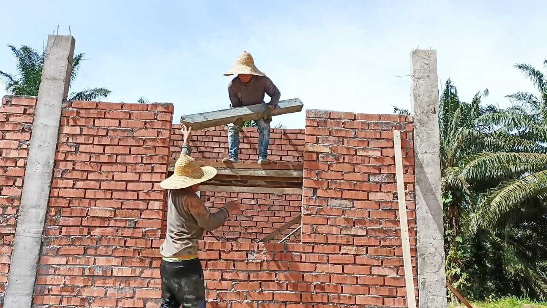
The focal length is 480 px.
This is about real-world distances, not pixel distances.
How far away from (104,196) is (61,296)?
0.98 metres

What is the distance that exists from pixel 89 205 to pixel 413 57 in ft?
11.8

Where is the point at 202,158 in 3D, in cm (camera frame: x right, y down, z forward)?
(-108, 8, 735)

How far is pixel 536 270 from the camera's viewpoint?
13602mm

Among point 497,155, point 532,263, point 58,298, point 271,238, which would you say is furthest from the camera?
point 532,263

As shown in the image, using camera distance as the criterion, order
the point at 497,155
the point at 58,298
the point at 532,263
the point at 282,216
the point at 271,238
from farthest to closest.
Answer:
the point at 532,263 → the point at 497,155 → the point at 282,216 → the point at 271,238 → the point at 58,298

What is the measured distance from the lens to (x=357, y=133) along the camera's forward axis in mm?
4895

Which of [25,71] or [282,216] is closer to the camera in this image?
[282,216]

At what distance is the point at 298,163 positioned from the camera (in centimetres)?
493

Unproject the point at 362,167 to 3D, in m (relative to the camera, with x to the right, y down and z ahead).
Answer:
(0.89, 0.13, 4.80)

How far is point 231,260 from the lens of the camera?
4.52m

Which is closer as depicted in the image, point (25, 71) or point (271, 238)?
point (271, 238)

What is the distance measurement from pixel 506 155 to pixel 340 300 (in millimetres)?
8274

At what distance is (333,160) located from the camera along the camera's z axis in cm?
480

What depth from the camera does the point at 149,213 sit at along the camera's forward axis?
15.1ft

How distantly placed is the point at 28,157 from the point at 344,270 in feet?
10.6

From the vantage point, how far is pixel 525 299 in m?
10.3

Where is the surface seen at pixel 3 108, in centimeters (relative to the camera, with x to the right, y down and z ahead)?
(-271, -46, 480)

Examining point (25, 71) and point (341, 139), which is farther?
point (25, 71)

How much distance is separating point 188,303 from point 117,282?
1.07 m

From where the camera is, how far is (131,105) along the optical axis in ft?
15.9

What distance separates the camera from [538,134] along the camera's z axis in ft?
37.9

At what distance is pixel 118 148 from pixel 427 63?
3.27m
